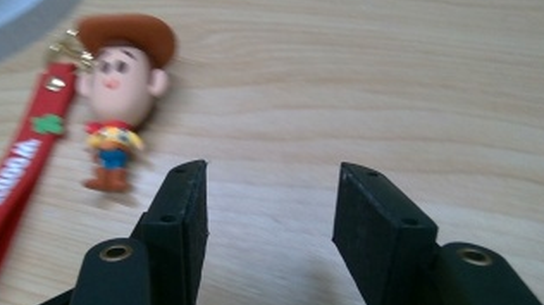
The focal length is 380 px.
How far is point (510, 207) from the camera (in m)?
0.131
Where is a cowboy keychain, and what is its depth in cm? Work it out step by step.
Pixel: (128, 40)
Opposite edges: (121, 191), (127, 15)
Span in pixels = √((127 − 121)² + (191 − 15)²) = 176 px
Physical span ≈ 6.7 cm
Depth = focal length × physical span / span in pixels = 380 × 6.7 / 176 = 14.5 cm
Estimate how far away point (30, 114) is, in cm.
15.7
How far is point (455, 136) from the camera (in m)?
0.148
